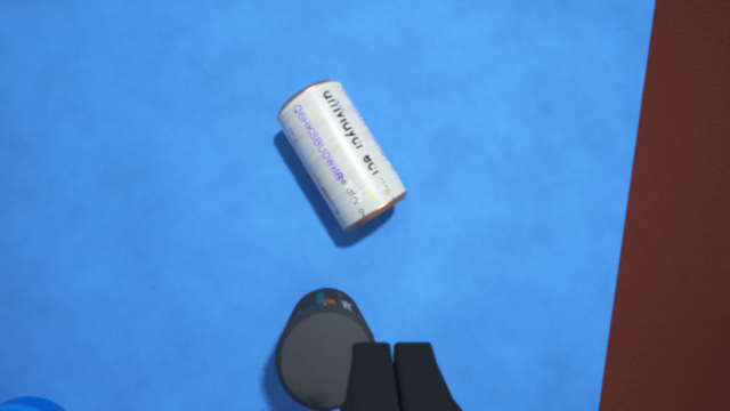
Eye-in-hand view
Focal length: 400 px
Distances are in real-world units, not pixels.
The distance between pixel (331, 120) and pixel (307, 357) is 18 centimeters.
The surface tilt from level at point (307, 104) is 12°.
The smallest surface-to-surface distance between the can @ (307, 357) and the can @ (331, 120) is 5 centimeters.
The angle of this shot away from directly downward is 8°.
